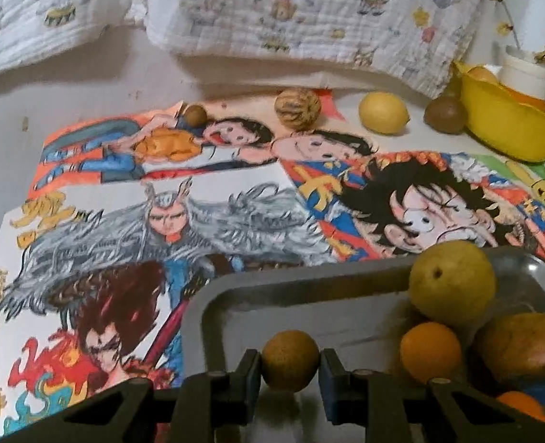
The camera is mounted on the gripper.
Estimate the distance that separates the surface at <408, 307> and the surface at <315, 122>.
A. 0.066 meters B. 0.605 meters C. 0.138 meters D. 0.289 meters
D. 0.289 meters
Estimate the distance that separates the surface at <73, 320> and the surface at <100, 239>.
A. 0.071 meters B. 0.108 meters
A. 0.071 meters
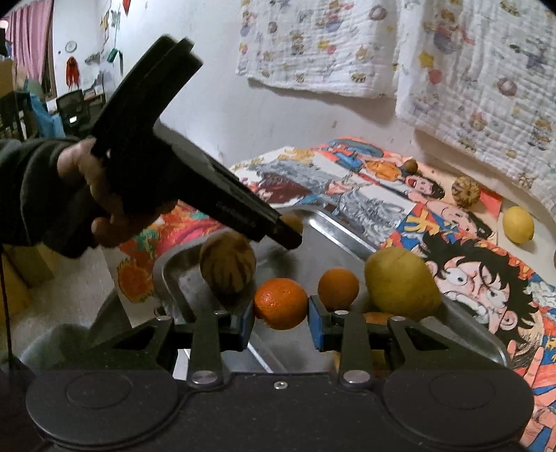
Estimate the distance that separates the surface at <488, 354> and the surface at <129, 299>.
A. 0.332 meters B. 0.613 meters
A. 0.332 meters
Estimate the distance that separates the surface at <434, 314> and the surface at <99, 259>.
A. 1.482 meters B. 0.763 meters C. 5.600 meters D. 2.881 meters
A. 1.482 meters
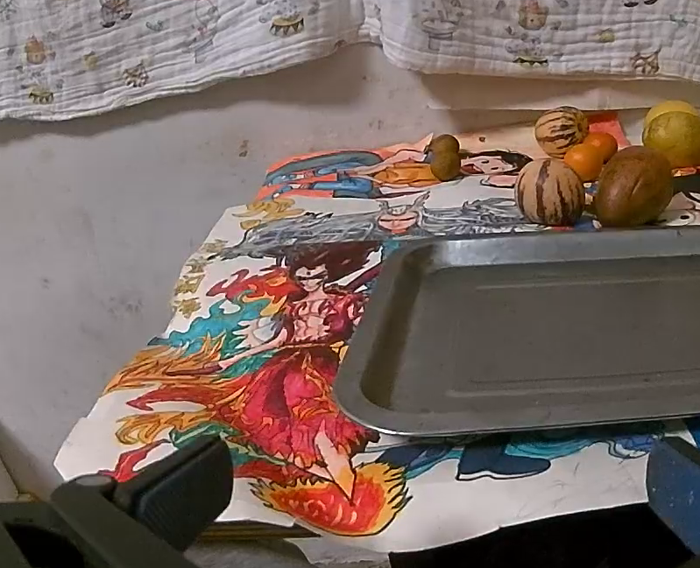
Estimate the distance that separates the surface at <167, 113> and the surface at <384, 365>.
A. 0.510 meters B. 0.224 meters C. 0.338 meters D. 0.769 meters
A. 0.510 meters
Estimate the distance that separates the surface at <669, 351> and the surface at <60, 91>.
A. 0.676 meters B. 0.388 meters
A. 0.676 meters
